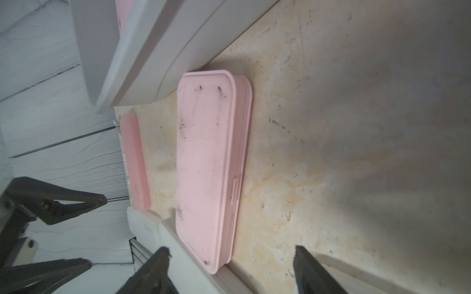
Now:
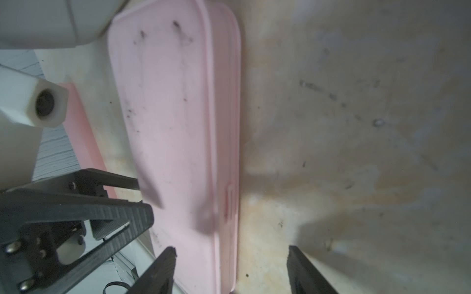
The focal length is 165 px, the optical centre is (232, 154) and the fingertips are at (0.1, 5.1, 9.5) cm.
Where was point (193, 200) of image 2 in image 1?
[212, 183]
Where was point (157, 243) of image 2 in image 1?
[180, 217]
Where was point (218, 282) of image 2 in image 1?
[219, 245]
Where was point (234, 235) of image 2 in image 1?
[234, 215]
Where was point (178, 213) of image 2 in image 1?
[200, 193]
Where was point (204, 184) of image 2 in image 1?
[221, 173]
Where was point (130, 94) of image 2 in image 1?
[185, 115]
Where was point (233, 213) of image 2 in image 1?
[236, 198]
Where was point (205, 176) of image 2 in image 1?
[222, 167]
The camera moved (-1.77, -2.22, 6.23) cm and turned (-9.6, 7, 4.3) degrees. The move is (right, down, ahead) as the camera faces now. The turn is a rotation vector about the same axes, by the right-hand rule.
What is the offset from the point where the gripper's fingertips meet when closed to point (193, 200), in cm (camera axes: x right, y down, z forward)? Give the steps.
In image 1: (212, 183)
Lens distortion: small
Corrected for the turn = (212, 183) rotated by (9.6, -7, -4.3) degrees = (193, 158)
Parallax in y = 158 - 200 = -42 px
Pixels from centre = 158 - 154 = 4 px
Depth = (focal length × move down - pixels from centre × move ahead) / parallax = (165 × (-2.22) - 4 × 6.23) / (-42) = (-366.3 - 24.92) / (-42) = -391.22 / (-42) = 9.3 cm
Right of the camera ≈ -2.2 cm
Down from the camera ≈ 2.4 cm
Offset = (right, down, depth) - fingertips = (-2.2, 2.4, 9.3) - (0.1, 5.1, 9.5) = (-2.3, -2.7, -0.2) cm
Would closing now pinch that exact spot? no
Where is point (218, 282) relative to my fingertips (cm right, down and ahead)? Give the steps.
In image 1: (219, 245)
Lens distortion: small
Corrected for the turn = (219, 245) rotated by (9.6, -7, -4.3) degrees = (206, 214)
Parallax in y = 214 - 282 = -68 px
Pixels from centre = 214 - 154 = 60 px
Depth = (focal length × move down - pixels from centre × move ahead) / parallax = (165 × (-2.22) - 60 × 6.23) / (-68) = (-366.3 - 373.8) / (-68) = -740.1 / (-68) = 10.9 cm
Right of the camera ≈ -0.9 cm
Down from the camera ≈ 7.9 cm
Offset = (right, down, depth) - fingertips = (-0.9, 7.9, 10.9) - (0.1, 5.1, 9.5) = (-1.0, 2.8, 1.4) cm
Would closing now pinch that exact spot? no
